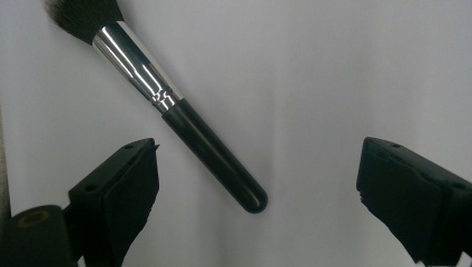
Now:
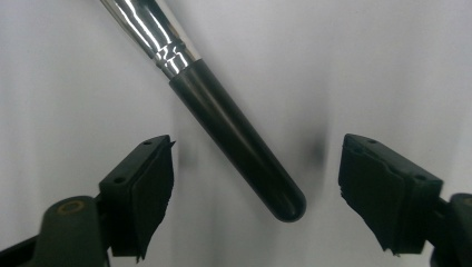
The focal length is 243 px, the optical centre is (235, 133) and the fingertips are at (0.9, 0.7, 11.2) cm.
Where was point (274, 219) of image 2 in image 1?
[246, 214]
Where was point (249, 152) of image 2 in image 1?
[222, 162]
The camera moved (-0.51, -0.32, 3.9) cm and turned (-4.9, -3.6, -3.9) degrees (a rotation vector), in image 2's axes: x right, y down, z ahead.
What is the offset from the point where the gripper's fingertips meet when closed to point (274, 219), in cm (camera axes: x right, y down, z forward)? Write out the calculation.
In image 1: (246, 214)
Lens distortion: small
With the camera's turn undone = (246, 214) rotated by (4.9, 3.6, 3.9) degrees = (256, 193)
Parallax in y = 193 - 219 = -26 px
Pixels from centre = 193 - 133 = 60 px
Depth = (focal length * move down - pixels from centre * move ahead) / parallax = (243 * (-0.32) - 60 * 3.9) / (-26) = (-77.76 - 234) / (-26) = -311.76 / (-26) = 12.0 cm
Right of the camera = (x - centre x) * depth / focal length = (274 - 235) * 12.0 / 243 = 1.9 cm
Down from the camera = (y - centre y) * depth / focal length = (219 - 133) * 12.0 / 243 = 4.2 cm
From the fingertips = (right, down, depth) - fingertips = (1.9, 4.2, 12.0) - (0.9, 0.7, 11.2) = (1.0, 3.5, 0.8) cm
Would closing now pinch that exact spot? no
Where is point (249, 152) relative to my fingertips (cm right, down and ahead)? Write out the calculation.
In image 1: (222, 162)
Lens distortion: small
With the camera's turn undone = (222, 162) rotated by (4.9, 3.6, 3.9) degrees = (236, 141)
Parallax in x = 236 - 249 = -13 px
Pixels from centre = 236 - 235 = 1 px
Depth = (focal length * move right - pixels from centre * move ahead) / parallax = (243 * (-0.51) - 1 * 3.9) / (-13) = (-123.93 - 3.9) / (-13) = -127.83 / (-13) = 9.8 cm
Right of the camera = (x - centre x) * depth / focal length = (249 - 235) * 9.8 / 243 = 0.6 cm
Down from the camera = (y - centre y) * depth / focal length = (152 - 133) * 9.8 / 243 = 0.8 cm
From the fingertips = (right, down, depth) - fingertips = (0.6, 0.8, 9.8) - (0.9, 0.7, 11.2) = (-0.3, 0.1, -1.4) cm
Would closing now pinch that exact spot? yes
